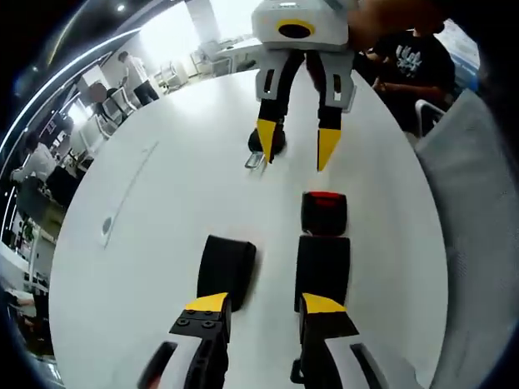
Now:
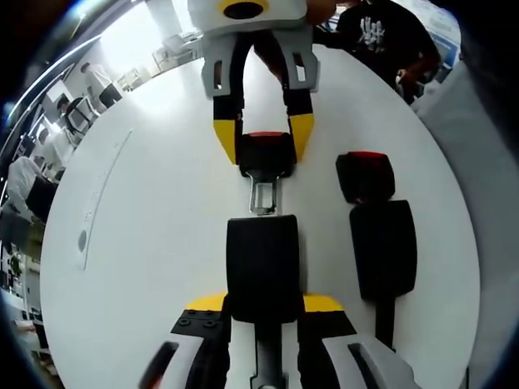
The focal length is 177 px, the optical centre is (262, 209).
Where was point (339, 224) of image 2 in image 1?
[293, 248]
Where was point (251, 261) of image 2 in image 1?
[215, 260]
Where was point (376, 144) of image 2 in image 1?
[353, 182]
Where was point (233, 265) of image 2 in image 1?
[204, 261]
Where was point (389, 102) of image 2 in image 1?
[386, 138]
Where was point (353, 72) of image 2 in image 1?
[360, 104]
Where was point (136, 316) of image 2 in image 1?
[138, 287]
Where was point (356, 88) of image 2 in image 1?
[356, 122]
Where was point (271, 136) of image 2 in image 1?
moved
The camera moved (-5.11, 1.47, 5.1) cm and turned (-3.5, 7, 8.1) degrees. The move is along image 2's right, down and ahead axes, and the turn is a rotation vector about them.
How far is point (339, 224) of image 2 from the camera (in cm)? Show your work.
Same point in image 1: (293, 248)
Lens distortion: too large to triangulate
Estimated depth ≈ 14.2 cm
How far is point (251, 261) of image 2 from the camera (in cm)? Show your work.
Same point in image 1: (215, 260)
Lens distortion: small
Corrected for the turn = (215, 260) rotated by (3.5, -7, -8.1) degrees = (199, 258)
Parallax in x = 199 − 251 = -52 px
Pixels from centre = 199 − 262 = -63 px
Depth = (focal length × move right − pixels from centre × move ahead) ÷ parallax = (177 × (-5.11) − (-63) × 5.1) ÷ (-52) = (-904.47 − (-321.3)) ÷ (-52) = -583.17 ÷ (-52) = 11.2 cm
